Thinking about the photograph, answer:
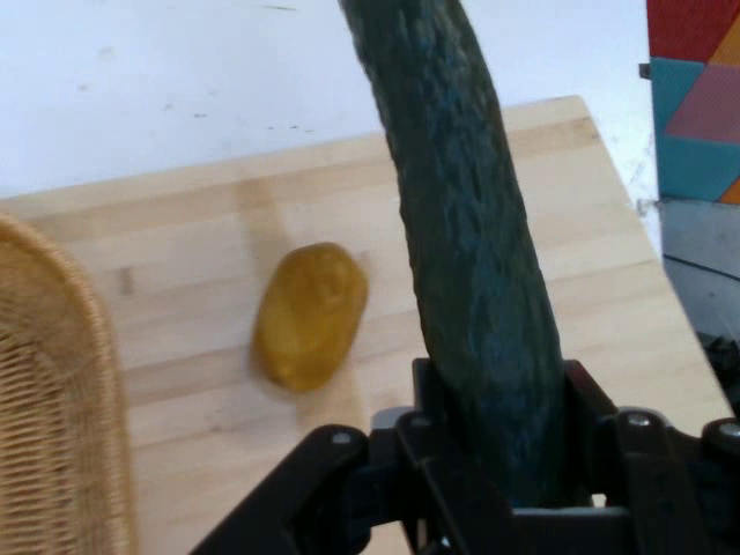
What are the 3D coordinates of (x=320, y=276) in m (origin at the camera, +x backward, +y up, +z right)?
(-0.396, 0.000, -0.028)

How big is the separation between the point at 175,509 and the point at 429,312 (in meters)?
0.29

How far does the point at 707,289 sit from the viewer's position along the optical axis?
1.05 meters

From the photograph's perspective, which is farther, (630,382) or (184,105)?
(184,105)

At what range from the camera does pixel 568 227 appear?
0.47 m

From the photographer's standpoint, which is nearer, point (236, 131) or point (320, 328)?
point (320, 328)

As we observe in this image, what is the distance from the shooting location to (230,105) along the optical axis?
532 mm

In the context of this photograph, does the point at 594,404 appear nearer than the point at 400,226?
Yes

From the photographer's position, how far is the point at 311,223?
474mm

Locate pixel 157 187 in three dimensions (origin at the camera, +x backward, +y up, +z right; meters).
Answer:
(-0.483, 0.061, -0.146)

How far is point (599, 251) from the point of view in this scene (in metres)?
0.47

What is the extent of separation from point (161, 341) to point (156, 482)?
0.279ft

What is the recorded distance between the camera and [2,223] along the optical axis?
15.11 inches

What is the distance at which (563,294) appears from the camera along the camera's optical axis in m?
0.46

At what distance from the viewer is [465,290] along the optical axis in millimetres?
157

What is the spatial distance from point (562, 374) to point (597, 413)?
0.02 metres

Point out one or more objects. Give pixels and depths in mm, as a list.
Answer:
- cucumber (468, 231): 156 mm
